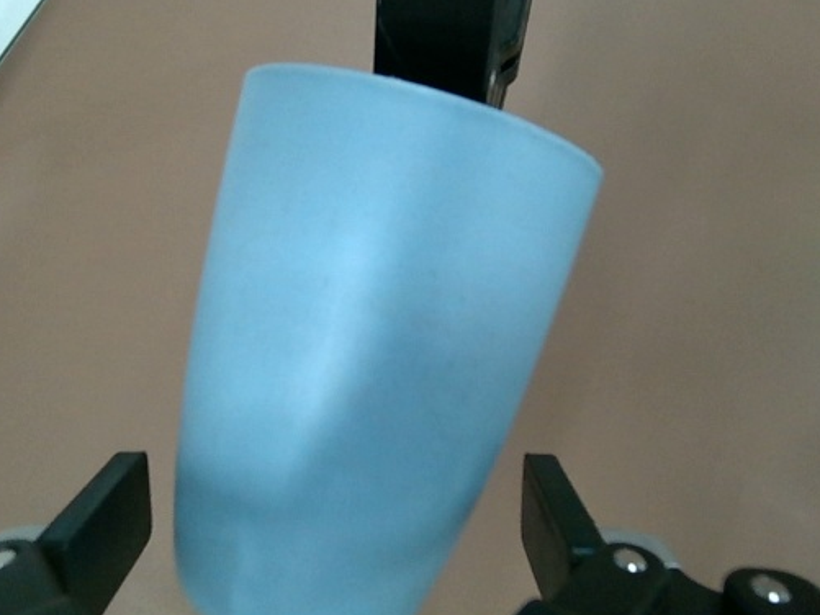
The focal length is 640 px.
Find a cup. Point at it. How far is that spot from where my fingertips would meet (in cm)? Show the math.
Where the fingertips would meet: at (335, 492), depth ≈ 16.4 cm
Cup: at (400, 221), depth ≈ 10.8 cm
Ahead = object depth − fingertip depth = 10.8 − 16.4 = -5.6 cm
Right of the fingertips ≈ 1.5 cm
Down from the fingertips ≈ -6.7 cm
Straight-line distance = √(ahead² + right² + down²) = √((-5.6)² + 1.5² + (-6.7)²) = 8.9 cm
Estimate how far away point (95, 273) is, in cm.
61.0
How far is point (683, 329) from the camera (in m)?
0.618
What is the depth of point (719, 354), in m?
0.614
